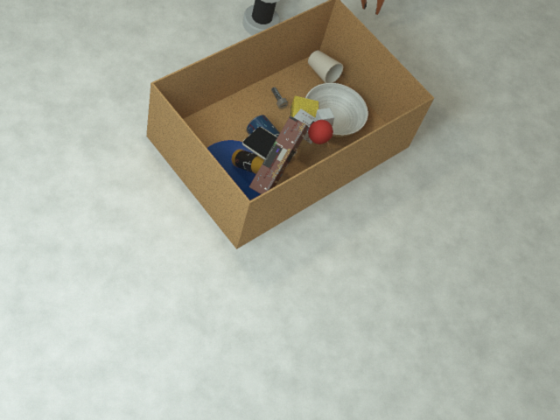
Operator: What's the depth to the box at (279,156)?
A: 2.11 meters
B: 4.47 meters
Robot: A: 2.11 meters
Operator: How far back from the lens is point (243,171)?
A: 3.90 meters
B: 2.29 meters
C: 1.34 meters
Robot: B: 2.29 meters
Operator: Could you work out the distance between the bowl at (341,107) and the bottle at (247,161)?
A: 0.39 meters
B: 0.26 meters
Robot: A: 0.39 meters
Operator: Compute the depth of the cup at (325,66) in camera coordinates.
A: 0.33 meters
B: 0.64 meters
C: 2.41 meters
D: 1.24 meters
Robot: C: 2.41 meters
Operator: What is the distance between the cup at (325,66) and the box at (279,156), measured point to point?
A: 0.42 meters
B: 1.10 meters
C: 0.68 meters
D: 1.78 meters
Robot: A: 0.42 meters
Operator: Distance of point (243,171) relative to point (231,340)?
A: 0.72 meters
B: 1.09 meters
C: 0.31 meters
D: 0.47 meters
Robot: D: 0.47 meters
